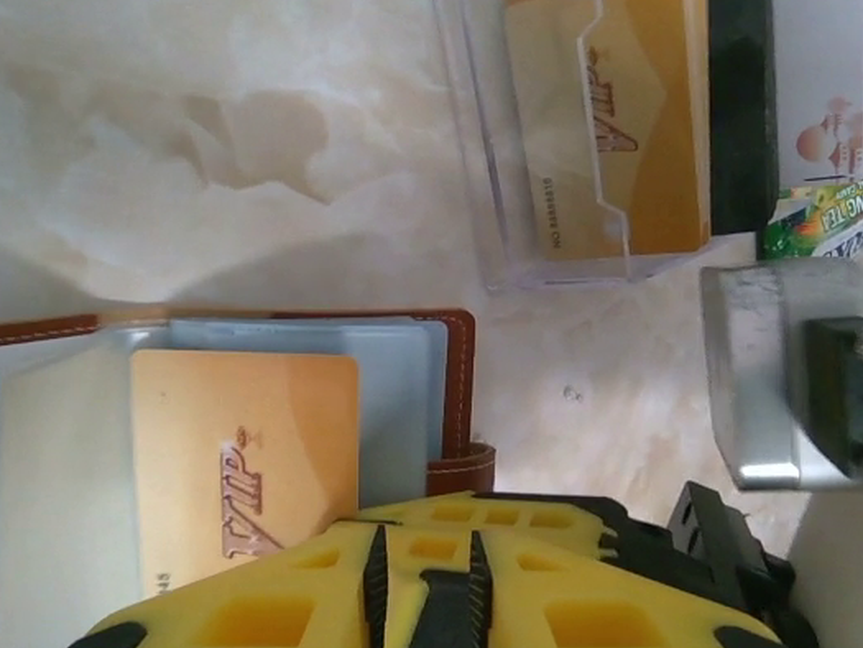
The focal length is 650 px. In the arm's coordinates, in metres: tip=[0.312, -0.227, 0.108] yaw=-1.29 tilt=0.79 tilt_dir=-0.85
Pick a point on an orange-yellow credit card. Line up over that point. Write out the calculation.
Orange-yellow credit card: at (247, 449)
Spot straight below the gripper: (208, 432)
Offset right in the picture ≈ 0.007 m
Offset up in the picture ≈ -0.004 m
Picture right, in the arm's axes = (cos(yaw), sin(yaw)) = (cos(-1.29), sin(-1.29)) = (0.277, -0.961)
Picture up, in the arm's axes = (-sin(yaw), cos(yaw)) = (0.961, 0.277)
Move = offset right × picture right + offset up × picture up = 0.007 × (0.277, -0.961) + (-0.004) × (0.961, 0.277) = (-0.002, -0.008) m
Goal = tip + move = (0.312, -0.227) + (-0.002, -0.008) = (0.310, -0.235) m
Distance to move = √((-0.002)² + (-0.008)²) = 0.008 m
Lined up to begin with (within 0.02 m)? 0.008 < 0.02, so yes
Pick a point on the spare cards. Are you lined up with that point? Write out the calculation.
Spare cards: at (609, 106)
Spot straight below the gripper: (208, 432)
Offset right in the picture ≈ 0.125 m
Offset up in the picture ≈ 0.086 m
Picture right, in the arm's axes = (cos(yaw), sin(yaw)) = (cos(-1.29), sin(-1.29)) = (0.277, -0.961)
Picture up, in the arm's axes = (-sin(yaw), cos(yaw)) = (0.961, 0.277)
Move = offset right × picture right + offset up × picture up = 0.125 × (0.277, -0.961) + 0.086 × (0.961, 0.277) = (0.117, -0.096) m
Goal = tip + move = (0.312, -0.227) + (0.117, -0.096) = (0.429, -0.323) m
Distance to move = √(0.117² + (-0.096)²) = 0.151 m
Lined up (within 0.02 m)? 0.151 ≥ 0.02, so no
